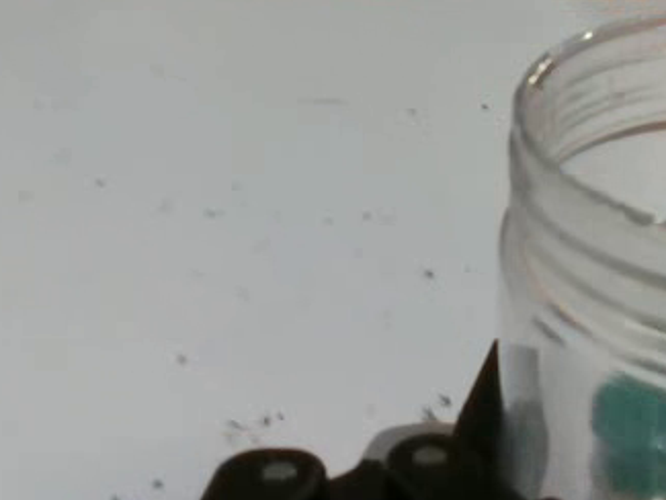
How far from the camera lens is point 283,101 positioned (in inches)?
26.99

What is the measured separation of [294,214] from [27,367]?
5.68 inches

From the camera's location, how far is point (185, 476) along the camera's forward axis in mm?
458

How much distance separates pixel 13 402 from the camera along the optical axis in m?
0.496

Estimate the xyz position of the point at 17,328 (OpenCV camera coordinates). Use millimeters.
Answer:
(-129, 32, 533)

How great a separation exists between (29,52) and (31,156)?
121 millimetres

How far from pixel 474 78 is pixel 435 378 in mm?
256

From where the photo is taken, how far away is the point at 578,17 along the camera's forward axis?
764mm

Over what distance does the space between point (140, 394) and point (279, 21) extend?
339mm

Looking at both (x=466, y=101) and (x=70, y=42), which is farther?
(x=70, y=42)

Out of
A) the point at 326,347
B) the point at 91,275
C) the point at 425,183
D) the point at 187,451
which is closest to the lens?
the point at 187,451

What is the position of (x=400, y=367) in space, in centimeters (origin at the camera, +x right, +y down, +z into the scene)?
(2.7, 4.7, 49.9)

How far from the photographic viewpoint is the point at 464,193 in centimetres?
60.2

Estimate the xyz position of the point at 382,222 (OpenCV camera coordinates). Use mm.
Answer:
(23, -13, 584)

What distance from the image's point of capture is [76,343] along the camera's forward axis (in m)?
0.522

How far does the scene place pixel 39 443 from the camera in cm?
47.7

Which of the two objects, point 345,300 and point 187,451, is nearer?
point 187,451

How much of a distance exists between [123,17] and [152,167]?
0.182 metres

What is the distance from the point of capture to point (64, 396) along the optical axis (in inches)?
19.58

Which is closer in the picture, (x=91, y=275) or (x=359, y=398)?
(x=359, y=398)

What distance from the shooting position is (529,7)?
77.6 centimetres

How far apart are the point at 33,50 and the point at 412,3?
232mm

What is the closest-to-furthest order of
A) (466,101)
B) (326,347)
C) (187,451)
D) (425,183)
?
1. (187,451)
2. (326,347)
3. (425,183)
4. (466,101)
